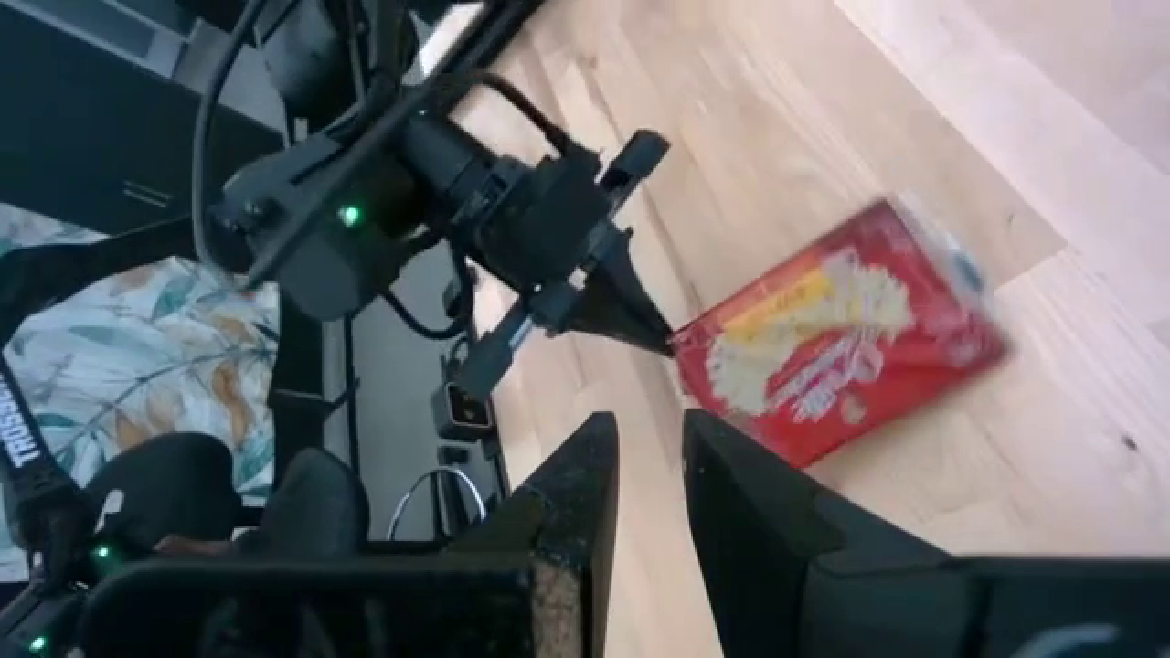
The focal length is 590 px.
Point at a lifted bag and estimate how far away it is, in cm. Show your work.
Position in the image: (841, 348)
Opposite edges: (785, 260), (889, 420)
Apparent span = sqrt((889 - 785)^2 + (420 - 260)^2) = 191 px
True span ≈ 10.1 cm
Distance from the camera = focal length * true span / apparent span = 590 * 10.1 / 191 = 31.2 cm
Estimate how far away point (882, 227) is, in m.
0.31
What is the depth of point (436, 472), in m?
1.87
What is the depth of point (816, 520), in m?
0.07
